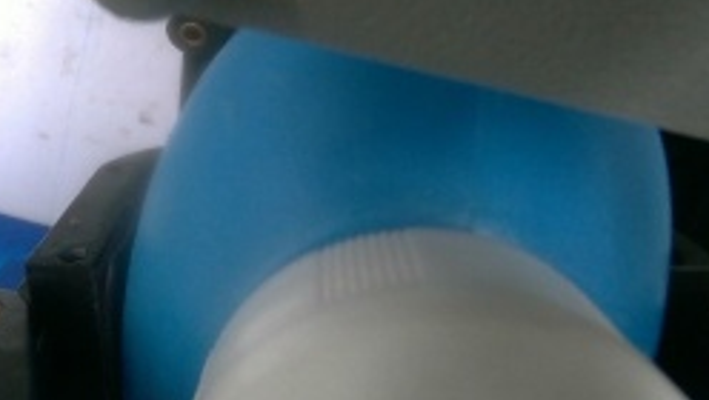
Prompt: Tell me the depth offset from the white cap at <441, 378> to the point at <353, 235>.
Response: The depth offset of the point at <353, 235> relative to the white cap at <441, 378> is 2.1 centimeters.

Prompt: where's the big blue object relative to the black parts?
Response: The blue object is between the black parts on the left and right.

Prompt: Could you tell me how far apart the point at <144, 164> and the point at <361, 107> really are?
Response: A straight line from the point at <144, 164> to the point at <361, 107> would be 5.7 centimeters long.

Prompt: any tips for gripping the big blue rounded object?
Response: Grip gently, it's smooth and may slip.

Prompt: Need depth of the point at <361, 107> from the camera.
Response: In this image, the depth of the point at <361, 107> is roughly 7.9 centimeters.

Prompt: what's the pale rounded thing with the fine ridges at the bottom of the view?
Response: It looks like a white or light grey plastic cap with a ribbed grip.

